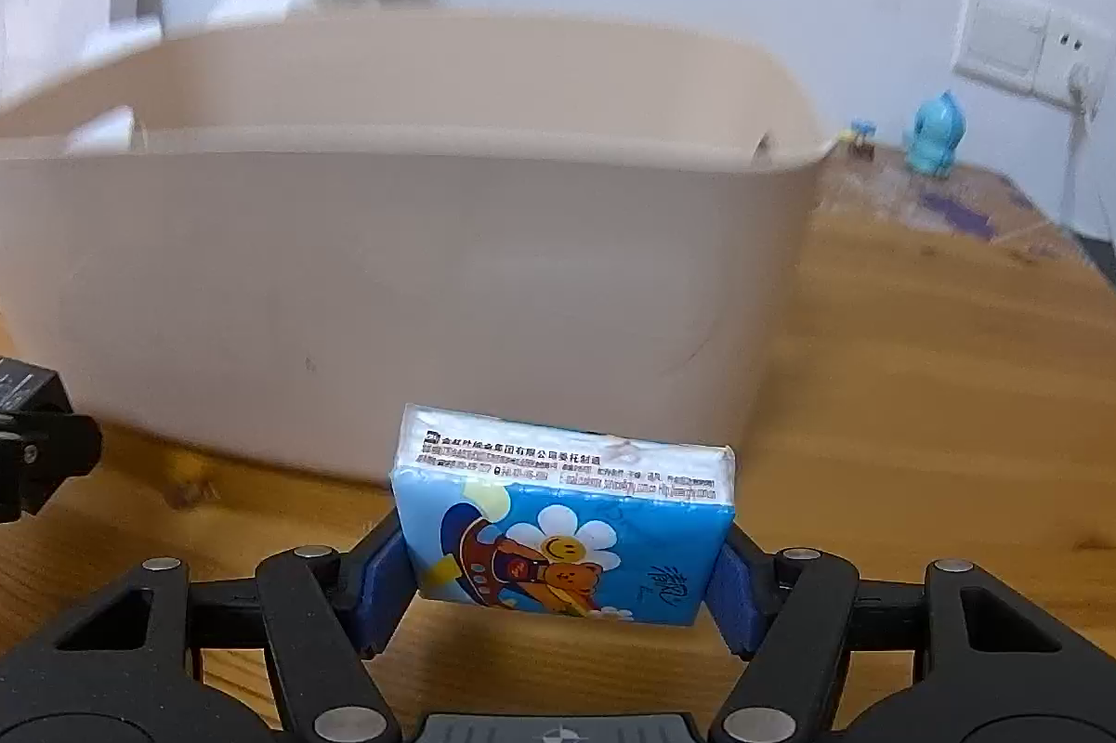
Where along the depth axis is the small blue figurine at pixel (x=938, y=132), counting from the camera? Looks like 0.493 metres.
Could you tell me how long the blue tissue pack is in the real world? It measures roughly 0.054 metres.
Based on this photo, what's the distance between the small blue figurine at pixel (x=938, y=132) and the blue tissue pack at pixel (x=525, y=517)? Around 0.544 metres, point to point.
